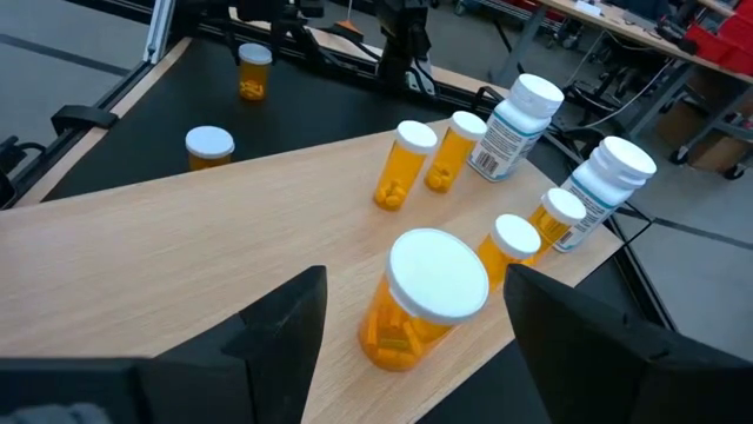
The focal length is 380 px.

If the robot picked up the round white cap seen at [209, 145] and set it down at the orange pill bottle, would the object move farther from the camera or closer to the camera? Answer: Closer.
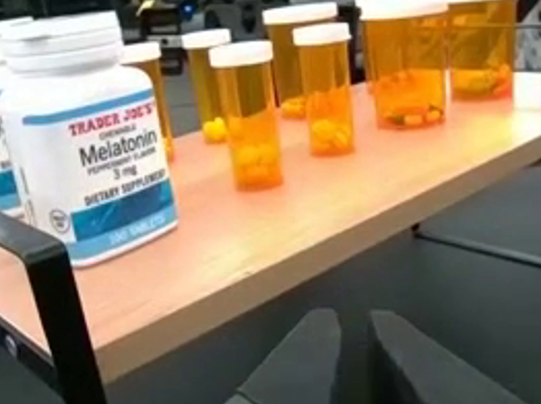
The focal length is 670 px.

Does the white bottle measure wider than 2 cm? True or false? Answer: True.
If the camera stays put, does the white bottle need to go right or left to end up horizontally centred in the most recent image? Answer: Right.
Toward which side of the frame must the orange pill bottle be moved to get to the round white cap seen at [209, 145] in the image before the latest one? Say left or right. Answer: Left.
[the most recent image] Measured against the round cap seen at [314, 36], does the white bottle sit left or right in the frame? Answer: Left.
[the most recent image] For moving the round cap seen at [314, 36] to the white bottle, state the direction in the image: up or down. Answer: Down.
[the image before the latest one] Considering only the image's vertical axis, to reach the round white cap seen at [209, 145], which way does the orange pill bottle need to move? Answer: Up.
